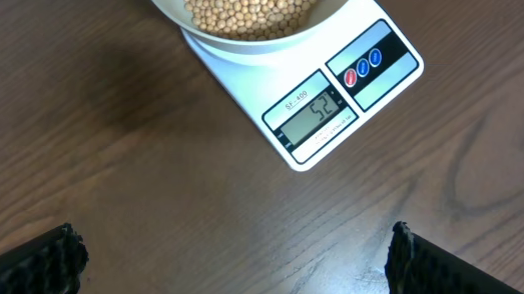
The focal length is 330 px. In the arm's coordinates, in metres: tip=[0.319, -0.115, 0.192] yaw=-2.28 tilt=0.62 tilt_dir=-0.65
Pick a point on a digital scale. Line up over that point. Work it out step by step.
Digital scale: at (310, 89)
Where the gripper would land: (247, 207)
Error right in the picture ≈ 0.055 m
Error up in the picture ≈ 0.103 m
Picture right, in the arm's axes = (cos(yaw), sin(yaw)) = (cos(-2.28), sin(-2.28)) = (-0.651, -0.759)
Picture up, in the arm's axes = (-sin(yaw), cos(yaw)) = (0.759, -0.651)
Move = error right · picture right + error up · picture up = 0.055 · (-0.651, -0.759) + 0.103 · (0.759, -0.651) = (0.042, -0.109) m
Goal = tip + move = (0.319, -0.115) + (0.042, -0.109) = (0.361, -0.224) m
Distance to move = √(0.042² + (-0.109)²) = 0.117 m
Already lined up (within 0.02 m)? 0.117 ≥ 0.02, so no
